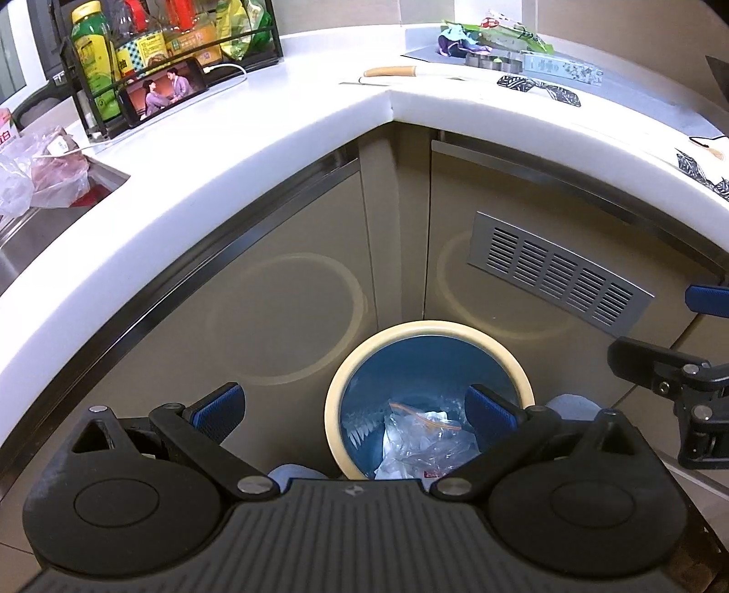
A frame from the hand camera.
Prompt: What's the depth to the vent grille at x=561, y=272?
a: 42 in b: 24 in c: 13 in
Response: c

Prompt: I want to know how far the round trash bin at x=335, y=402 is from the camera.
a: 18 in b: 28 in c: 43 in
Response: a

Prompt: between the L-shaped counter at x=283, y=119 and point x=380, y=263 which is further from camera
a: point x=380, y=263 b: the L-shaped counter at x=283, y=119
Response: a

